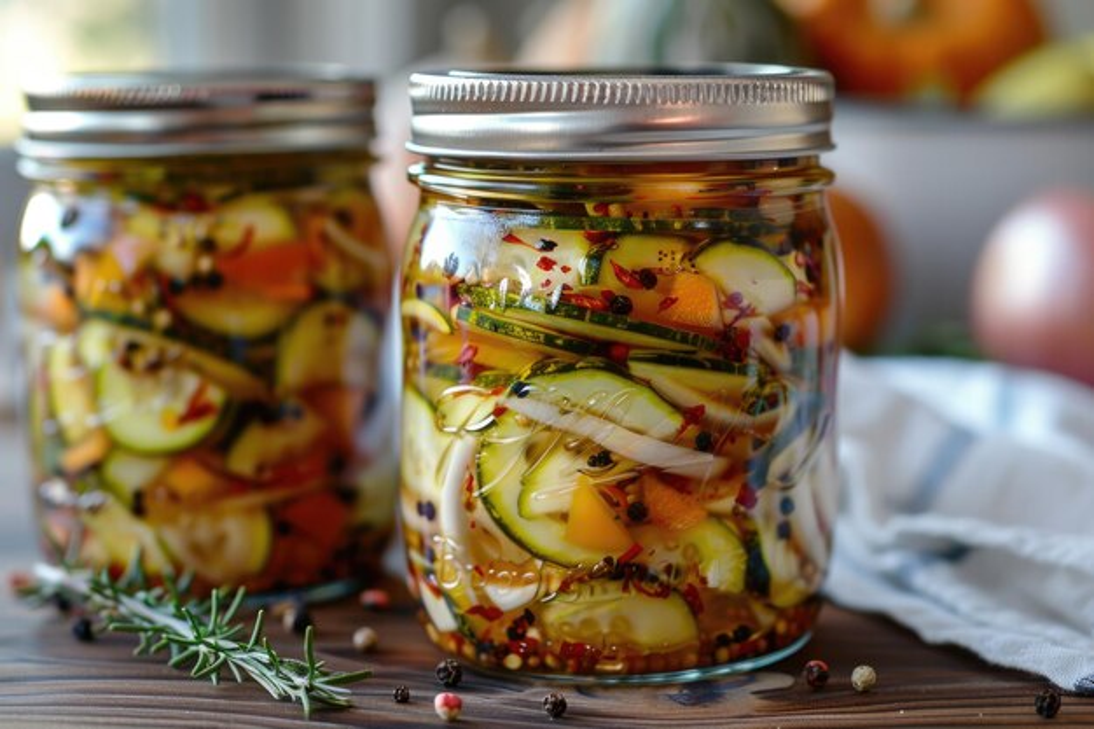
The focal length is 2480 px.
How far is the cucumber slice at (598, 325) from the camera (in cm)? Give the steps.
Edges: (511, 307), (717, 349)
Actual size ≈ 4.1 cm
Size in the image = √((717 - 511)² + (349 - 307)²) = 210 px
Distance from the camera = focal length × actual size / size in the image = 2480 × 4.1 / 210 = 48.4 cm
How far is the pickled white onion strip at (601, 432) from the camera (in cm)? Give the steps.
Edges: (502, 402), (719, 472)
Actual size ≈ 4.5 cm
Size in the image = √((719 - 502)² + (472 - 402)²) = 228 px
Distance from the camera = focal length × actual size / size in the image = 2480 × 4.5 / 228 = 48.9 cm
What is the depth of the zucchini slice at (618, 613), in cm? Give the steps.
Edges: (541, 612), (697, 628)
Actual size ≈ 3.1 cm
Size in the image = √((697 - 541)² + (628 - 612)²) = 157 px
Distance from the camera = focal length × actual size / size in the image = 2480 × 3.1 / 157 = 49.0 cm
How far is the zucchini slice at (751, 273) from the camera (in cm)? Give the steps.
Edges: (704, 248), (793, 303)
Actual size ≈ 2.1 cm
Size in the image = √((793 - 704)² + (303 - 248)²) = 105 px
Distance from the camera = focal length × actual size / size in the image = 2480 × 2.1 / 105 = 49.6 cm
